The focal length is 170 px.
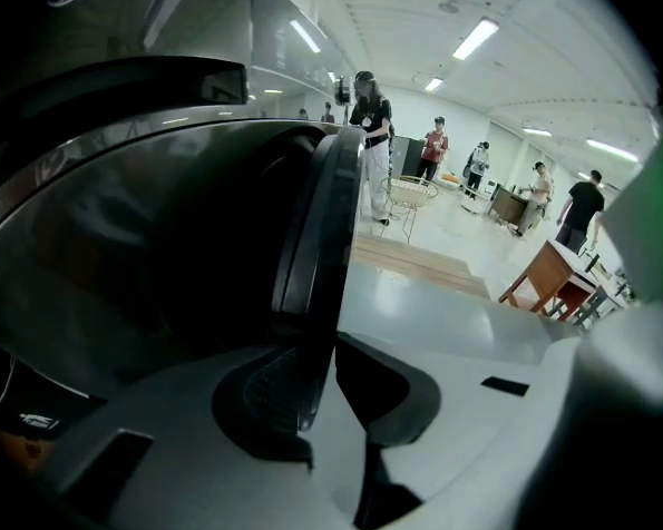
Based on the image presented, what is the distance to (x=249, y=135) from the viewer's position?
0.308 ft

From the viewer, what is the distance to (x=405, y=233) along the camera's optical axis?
75.57 inches

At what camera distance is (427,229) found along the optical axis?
6.637ft

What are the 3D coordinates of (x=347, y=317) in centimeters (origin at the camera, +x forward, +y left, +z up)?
(82.2, -7.9, -26.4)

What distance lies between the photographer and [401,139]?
221.6 centimetres

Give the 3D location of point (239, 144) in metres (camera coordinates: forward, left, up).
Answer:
(0.090, 0.063, 0.084)

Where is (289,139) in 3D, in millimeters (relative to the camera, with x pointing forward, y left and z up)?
(132, 39, 118)

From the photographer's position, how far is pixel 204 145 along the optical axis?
7.0 centimetres

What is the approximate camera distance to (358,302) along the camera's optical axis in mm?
892

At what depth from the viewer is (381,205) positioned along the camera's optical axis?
1923mm

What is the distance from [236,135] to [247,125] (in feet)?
0.042

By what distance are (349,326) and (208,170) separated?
0.813 metres

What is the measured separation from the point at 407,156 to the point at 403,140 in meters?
0.260

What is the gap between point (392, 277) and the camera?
103.8 centimetres

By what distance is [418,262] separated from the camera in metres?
1.353
